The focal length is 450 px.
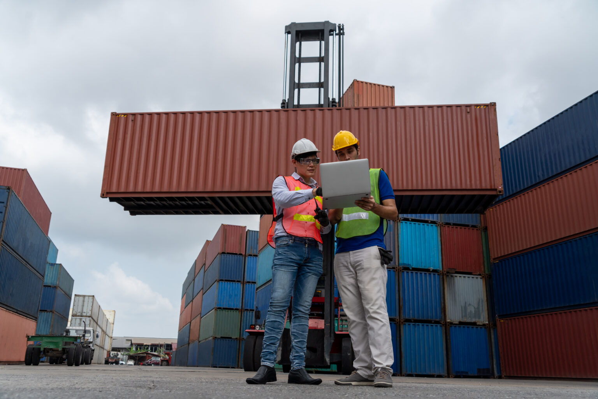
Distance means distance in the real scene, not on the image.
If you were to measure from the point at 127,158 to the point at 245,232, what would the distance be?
1691 centimetres

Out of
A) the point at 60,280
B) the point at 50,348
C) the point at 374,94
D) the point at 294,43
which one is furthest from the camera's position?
the point at 60,280

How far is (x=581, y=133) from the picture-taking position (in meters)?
13.6

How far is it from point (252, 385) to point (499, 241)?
1559 cm

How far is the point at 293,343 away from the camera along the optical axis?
367 centimetres

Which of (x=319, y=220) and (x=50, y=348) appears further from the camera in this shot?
(x=50, y=348)

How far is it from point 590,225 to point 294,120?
915 cm

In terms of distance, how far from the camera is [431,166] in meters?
9.48

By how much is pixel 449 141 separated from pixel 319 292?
4.45m

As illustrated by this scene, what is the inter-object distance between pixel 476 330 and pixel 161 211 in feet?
38.8

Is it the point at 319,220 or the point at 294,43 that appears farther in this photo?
the point at 294,43

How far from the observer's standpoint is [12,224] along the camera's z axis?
15.5 meters

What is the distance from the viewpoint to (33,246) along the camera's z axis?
61.6ft

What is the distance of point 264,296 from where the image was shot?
19.6 metres

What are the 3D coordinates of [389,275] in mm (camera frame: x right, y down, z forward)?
(3151, 2656, 15805)

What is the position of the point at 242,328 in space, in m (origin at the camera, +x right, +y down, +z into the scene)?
(-3.07, 7.03, 24.78)

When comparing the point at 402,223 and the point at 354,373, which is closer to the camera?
the point at 354,373

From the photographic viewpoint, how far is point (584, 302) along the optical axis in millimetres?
12727

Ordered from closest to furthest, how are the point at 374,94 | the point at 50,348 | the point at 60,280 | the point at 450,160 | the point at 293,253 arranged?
the point at 293,253
the point at 450,160
the point at 50,348
the point at 374,94
the point at 60,280

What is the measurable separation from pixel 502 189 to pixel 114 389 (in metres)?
8.38

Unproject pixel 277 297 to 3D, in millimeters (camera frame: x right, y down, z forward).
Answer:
(-175, 784, 3613)

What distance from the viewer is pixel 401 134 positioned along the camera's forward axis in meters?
9.84

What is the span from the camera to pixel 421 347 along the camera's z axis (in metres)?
15.2
